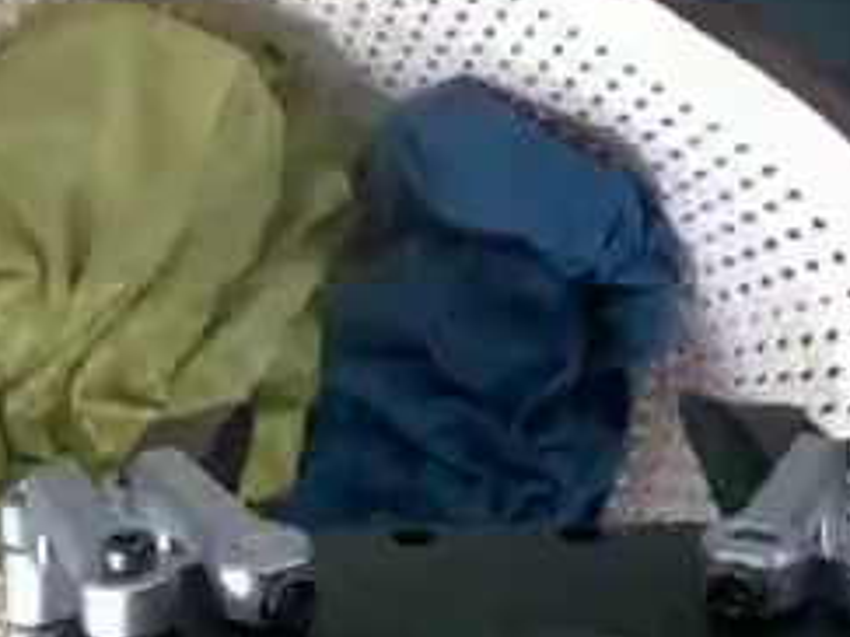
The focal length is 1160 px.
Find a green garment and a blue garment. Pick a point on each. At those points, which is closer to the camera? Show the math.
Green garment: pixel (120, 204), depth ≈ 38.6 cm
Blue garment: pixel (501, 316), depth ≈ 44.6 cm
Comparison: 38.6 < 44.6
Closer: green garment
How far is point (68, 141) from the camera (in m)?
0.379
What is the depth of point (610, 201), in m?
0.427
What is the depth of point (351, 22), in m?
0.435
